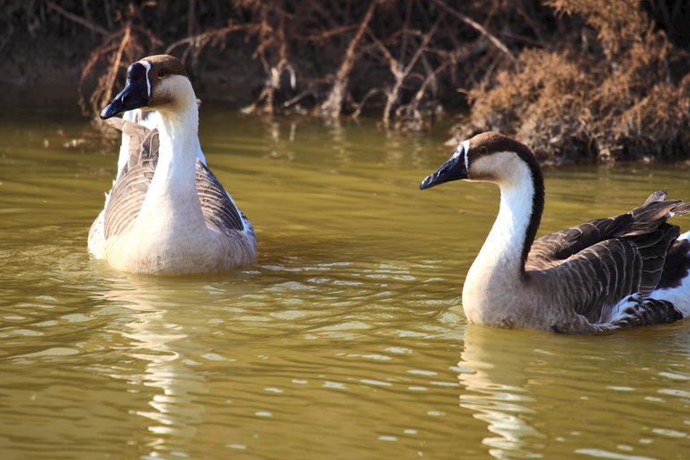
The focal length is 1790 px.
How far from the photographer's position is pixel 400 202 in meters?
17.3

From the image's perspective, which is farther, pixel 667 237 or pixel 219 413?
pixel 667 237

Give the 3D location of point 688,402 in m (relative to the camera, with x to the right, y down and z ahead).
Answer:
(1.66, 0.83, 8.64)

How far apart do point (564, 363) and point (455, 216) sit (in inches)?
265

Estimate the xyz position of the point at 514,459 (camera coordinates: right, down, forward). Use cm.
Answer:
(71, 96, 749)

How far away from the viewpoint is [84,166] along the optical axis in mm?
19564

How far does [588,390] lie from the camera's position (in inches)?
351

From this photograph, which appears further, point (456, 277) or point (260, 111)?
point (260, 111)

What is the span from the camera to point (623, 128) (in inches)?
855

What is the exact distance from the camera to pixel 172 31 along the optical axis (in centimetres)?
3186

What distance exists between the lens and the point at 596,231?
1147cm

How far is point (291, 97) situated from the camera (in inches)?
1167

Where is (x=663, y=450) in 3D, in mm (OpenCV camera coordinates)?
(1360, 942, 7656)

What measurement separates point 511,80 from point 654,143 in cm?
197

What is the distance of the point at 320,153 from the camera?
21695 mm

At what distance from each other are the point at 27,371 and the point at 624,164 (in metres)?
14.0

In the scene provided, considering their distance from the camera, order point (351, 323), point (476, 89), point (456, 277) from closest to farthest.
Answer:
1. point (351, 323)
2. point (456, 277)
3. point (476, 89)

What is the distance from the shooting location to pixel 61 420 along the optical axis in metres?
7.86

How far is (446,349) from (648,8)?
21.7 m

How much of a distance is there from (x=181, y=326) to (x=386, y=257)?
11.6ft

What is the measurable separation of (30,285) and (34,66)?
66.3ft

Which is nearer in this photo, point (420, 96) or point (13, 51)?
point (420, 96)

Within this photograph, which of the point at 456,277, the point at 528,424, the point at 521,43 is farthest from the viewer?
the point at 521,43
